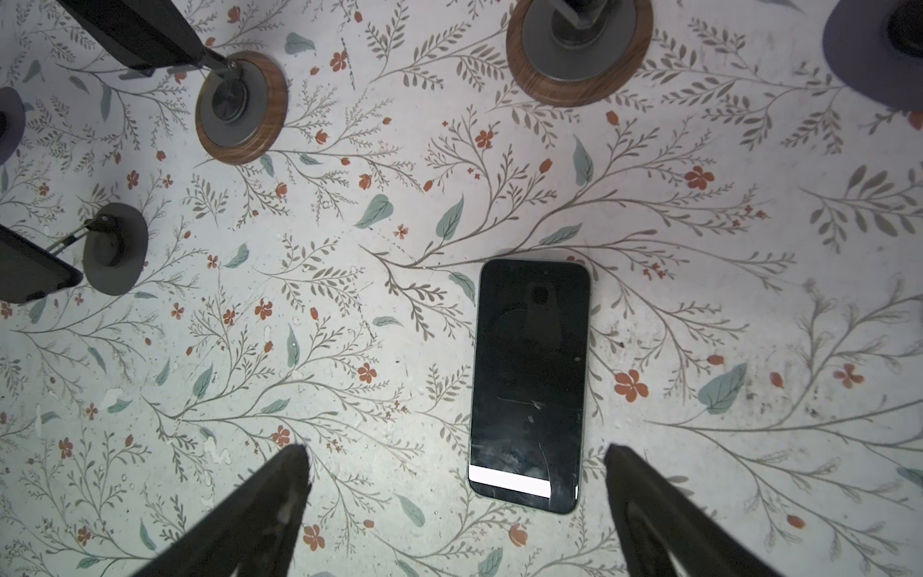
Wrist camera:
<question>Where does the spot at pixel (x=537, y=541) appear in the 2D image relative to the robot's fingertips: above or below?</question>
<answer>Below.</answer>
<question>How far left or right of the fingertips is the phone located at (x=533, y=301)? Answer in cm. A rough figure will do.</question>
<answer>Right 5 cm.</answer>
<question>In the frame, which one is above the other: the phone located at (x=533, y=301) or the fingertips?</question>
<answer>The phone located at (x=533, y=301).</answer>
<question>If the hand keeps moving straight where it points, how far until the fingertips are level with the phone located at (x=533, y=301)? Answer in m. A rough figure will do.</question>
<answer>Roughly 0.12 m.</answer>
